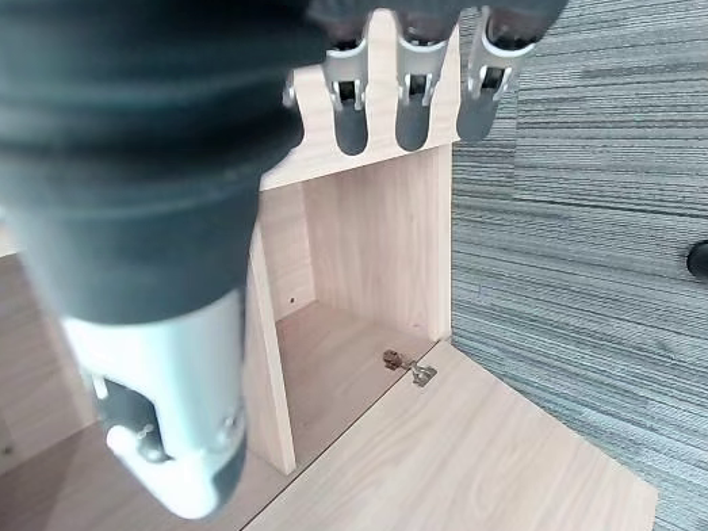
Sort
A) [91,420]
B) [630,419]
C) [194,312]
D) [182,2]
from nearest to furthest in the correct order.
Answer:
[182,2]
[194,312]
[91,420]
[630,419]

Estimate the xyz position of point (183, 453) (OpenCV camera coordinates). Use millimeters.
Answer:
(-31, 34, 76)

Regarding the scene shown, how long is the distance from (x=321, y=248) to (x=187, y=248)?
844 millimetres

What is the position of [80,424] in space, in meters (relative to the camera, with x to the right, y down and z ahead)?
(-0.354, 0.206, 0.538)

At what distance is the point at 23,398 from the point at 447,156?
67.9 centimetres

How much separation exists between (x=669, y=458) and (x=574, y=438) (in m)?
0.17

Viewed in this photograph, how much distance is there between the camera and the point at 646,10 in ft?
1.84

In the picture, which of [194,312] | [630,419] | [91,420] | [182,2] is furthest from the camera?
[630,419]

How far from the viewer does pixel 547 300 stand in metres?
0.73

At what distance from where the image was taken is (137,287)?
0.06 m

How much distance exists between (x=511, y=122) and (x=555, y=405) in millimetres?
492

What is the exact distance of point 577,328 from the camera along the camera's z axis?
0.72 metres

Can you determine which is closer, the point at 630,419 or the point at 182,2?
the point at 182,2

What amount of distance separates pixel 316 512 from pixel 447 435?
0.23 meters

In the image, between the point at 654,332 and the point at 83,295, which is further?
the point at 654,332

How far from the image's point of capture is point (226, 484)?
0.09 metres

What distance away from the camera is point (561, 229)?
694 millimetres

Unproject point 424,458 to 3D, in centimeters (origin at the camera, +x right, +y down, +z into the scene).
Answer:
(8.9, 24.6, 55.3)

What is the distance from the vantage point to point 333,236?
864 mm

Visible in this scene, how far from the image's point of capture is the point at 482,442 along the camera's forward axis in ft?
2.00

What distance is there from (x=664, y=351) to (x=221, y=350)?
2.550 feet

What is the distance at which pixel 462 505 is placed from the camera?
50.9cm

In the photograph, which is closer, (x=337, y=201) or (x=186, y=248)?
(x=186, y=248)
